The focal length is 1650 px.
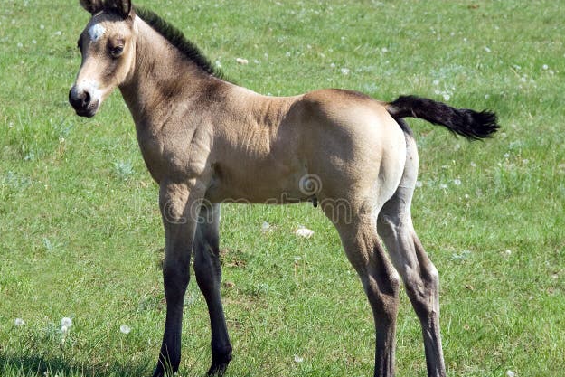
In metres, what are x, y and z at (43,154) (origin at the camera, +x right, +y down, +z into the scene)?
(-2.67, -0.38, 18.35)

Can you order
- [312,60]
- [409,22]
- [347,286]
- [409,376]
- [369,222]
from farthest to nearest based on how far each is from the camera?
[409,22], [312,60], [347,286], [409,376], [369,222]

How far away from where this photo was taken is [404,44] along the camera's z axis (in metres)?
29.3

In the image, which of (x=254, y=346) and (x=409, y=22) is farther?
(x=409, y=22)

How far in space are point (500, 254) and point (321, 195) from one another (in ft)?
19.2

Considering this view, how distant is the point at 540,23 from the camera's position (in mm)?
33177

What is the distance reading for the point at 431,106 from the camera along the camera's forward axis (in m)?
10.3

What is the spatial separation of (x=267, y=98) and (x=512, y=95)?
41.7 ft

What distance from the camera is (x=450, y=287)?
563 inches

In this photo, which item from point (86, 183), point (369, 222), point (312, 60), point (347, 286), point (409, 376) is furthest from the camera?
point (312, 60)

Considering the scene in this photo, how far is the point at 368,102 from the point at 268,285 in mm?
4331

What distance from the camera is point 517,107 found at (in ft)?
74.0

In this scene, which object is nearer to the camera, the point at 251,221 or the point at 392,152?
the point at 392,152

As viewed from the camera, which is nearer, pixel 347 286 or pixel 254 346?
pixel 254 346

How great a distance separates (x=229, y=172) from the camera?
34.5 feet

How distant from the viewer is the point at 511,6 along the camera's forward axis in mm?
36084

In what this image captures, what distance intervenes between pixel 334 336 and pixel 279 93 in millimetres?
9832

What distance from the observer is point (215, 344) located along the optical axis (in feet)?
36.6

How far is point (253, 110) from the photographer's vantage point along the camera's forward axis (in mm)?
10619

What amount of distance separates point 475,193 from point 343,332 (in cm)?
566

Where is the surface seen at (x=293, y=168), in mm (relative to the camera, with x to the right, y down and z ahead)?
(67, -123, 10207)

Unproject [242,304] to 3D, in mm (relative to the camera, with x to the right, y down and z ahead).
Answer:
(-332, 965, 13718)

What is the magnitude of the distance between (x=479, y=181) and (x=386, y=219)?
8034 mm
